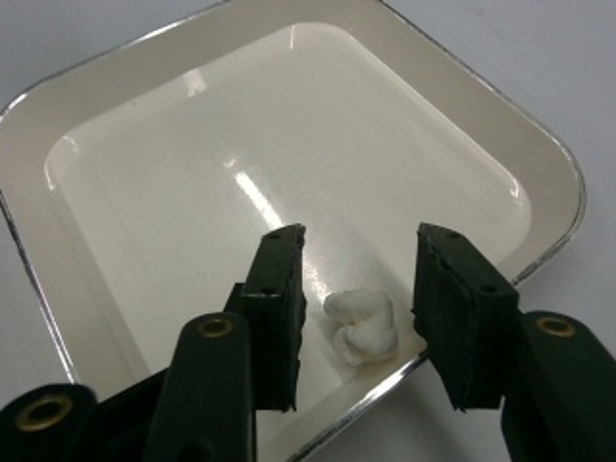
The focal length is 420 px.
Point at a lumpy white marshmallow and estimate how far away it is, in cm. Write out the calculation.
Position in the image: (360, 308)
Edge pixels: (355, 291), (368, 361)
Size in the image = √((368 - 355)² + (361 - 291)²) = 71 px
Real size ≈ 1.7 cm
Distance = focal length × real size / size in the image = 420 × 1.7 / 71 = 10.1 cm
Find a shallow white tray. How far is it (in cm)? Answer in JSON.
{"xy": [283, 112], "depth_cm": 15.9}
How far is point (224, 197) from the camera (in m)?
0.141
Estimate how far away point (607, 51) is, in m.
0.174
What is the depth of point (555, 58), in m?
0.172
